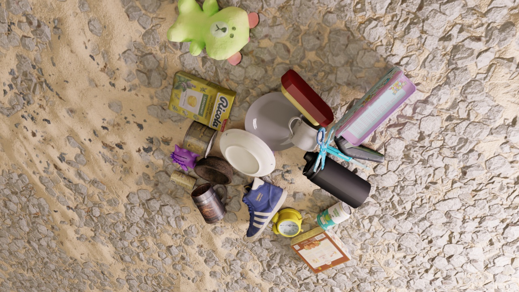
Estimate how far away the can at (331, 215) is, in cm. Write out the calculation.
Edge pixels: (318, 225), (349, 206)
Actual span: about 11.0 cm
Apparent span = sqrt((349 - 318)^2 + (225 - 206)^2) = 36 px
Focal length: about 370 px
Depth = focal length * actual span / apparent span = 370 * 11.0 / 36 = 113.1 cm
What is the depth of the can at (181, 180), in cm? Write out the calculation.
Edge pixels: (171, 174), (194, 185)
Actual span: about 8.4 cm
Apparent span = sqrt((194 - 171)^2 + (185 - 174)^2) = 25 px
Depth = focal length * actual span / apparent span = 370 * 8.4 / 25 = 124.3 cm
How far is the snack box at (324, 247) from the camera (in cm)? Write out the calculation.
Edge pixels: (300, 258), (340, 239)
Actual span: about 14.5 cm
Apparent span = sqrt((340 - 300)^2 + (258 - 239)^2) = 44 px
Depth = focal length * actual span / apparent span = 370 * 14.5 / 44 = 121.9 cm
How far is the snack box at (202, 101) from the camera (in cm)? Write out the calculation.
Edge pixels: (172, 89), (230, 112)
Actual span: about 17.7 cm
Apparent span = sqrt((230 - 172)^2 + (112 - 89)^2) = 62 px
Depth = focal length * actual span / apparent span = 370 * 17.7 / 62 = 105.6 cm
